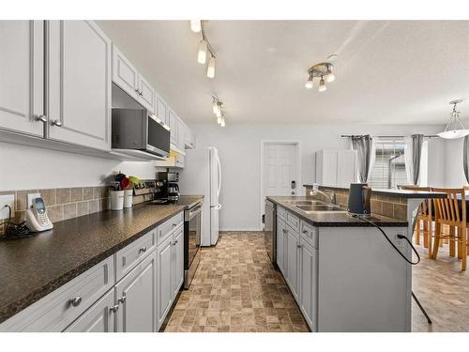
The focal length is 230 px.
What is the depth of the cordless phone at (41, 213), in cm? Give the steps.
Edge pixels: (33, 196), (46, 231)
Physical size parallel to the image plane ≈ 20.7 cm
Size in pixels = √((46 − 33)² + (231 − 196)²) = 37 px
Depth = focal length × physical size / size in pixels = 230 × 20.7 / 37 = 128.7 cm
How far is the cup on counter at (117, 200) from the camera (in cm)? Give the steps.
Edge pixels: (116, 190), (116, 210)
Physical size parallel to the image plane ≈ 18.8 cm
Size in pixels = 210 − 190 = 20 px
Depth = focal length × physical size / size in pixels = 230 × 18.8 / 20 = 216.2 cm
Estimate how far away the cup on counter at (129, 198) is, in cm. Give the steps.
Edge pixels: (128, 189), (128, 208)
Physical size parallel to the image plane ≈ 19.2 cm
Size in pixels = 208 − 189 = 19 px
Depth = focal length × physical size / size in pixels = 230 × 19.2 / 19 = 232.4 cm
